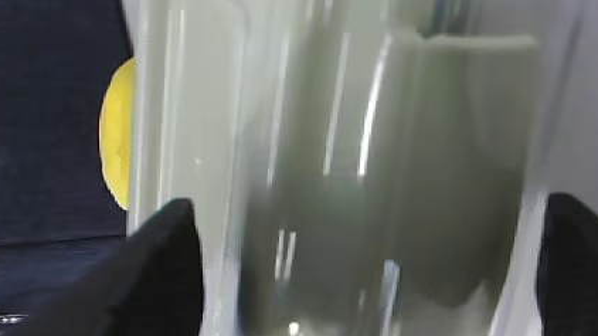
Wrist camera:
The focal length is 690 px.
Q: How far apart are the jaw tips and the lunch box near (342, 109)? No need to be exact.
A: 4 cm
